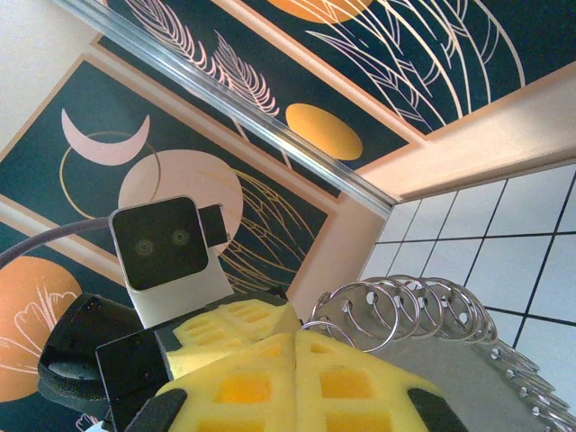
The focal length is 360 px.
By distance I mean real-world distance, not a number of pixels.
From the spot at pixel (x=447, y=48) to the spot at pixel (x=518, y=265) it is 10.5in.
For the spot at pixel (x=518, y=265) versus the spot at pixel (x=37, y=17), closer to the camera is the spot at pixel (x=518, y=265).
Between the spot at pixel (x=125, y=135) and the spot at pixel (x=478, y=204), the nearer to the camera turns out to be the spot at pixel (x=478, y=204).
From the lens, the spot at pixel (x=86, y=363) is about 8.5in away.
